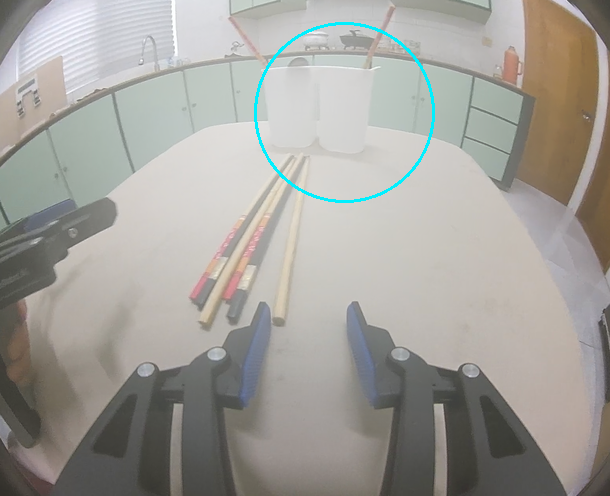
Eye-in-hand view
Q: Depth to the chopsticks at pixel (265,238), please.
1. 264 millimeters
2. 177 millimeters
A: 2. 177 millimeters
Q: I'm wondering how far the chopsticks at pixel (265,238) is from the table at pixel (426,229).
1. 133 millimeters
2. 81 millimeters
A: 1. 133 millimeters
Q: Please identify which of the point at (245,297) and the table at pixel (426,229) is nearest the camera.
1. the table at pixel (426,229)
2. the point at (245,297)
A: 2. the point at (245,297)
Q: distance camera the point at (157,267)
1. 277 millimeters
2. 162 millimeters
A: 2. 162 millimeters
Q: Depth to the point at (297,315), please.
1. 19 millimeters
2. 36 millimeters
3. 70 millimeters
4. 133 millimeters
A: 4. 133 millimeters
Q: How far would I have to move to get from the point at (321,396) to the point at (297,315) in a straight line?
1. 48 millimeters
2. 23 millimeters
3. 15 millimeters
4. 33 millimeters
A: 1. 48 millimeters
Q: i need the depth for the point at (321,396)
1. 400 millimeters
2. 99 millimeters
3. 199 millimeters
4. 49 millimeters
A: 2. 99 millimeters
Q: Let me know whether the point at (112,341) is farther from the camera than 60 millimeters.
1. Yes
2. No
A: 1. Yes
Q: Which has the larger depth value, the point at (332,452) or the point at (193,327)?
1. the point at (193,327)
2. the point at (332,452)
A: 1. the point at (193,327)
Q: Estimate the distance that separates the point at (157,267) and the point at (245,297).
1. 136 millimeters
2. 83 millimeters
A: 2. 83 millimeters
